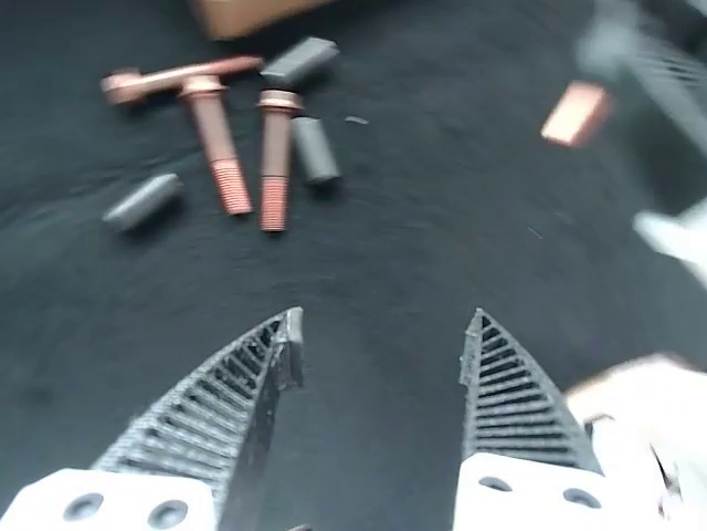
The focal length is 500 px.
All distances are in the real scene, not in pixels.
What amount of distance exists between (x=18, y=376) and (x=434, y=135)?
0.836ft

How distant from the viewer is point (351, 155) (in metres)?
0.28

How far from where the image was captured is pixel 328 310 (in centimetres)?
27.2

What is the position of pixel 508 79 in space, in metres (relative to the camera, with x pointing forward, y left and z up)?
(0.303, -0.093, 0.112)

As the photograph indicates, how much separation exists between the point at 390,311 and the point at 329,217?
62mm

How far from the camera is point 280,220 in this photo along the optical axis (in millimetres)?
270

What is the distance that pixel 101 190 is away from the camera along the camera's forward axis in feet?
0.86

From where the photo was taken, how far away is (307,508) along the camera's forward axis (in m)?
0.26

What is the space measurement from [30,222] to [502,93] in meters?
0.27

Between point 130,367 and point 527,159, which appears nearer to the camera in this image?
point 130,367

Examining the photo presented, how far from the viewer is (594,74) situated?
311mm

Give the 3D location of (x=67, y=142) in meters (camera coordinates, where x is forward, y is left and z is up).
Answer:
(0.263, 0.150, 0.065)

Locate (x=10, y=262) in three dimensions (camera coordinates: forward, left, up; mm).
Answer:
(253, 174, 1)

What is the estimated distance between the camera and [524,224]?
11.56 inches

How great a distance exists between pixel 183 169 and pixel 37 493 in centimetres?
22.1

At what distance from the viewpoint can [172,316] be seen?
261 millimetres

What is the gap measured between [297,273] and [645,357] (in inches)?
8.19

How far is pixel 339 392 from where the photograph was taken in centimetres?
26.8

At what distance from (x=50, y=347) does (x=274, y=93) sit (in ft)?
0.58
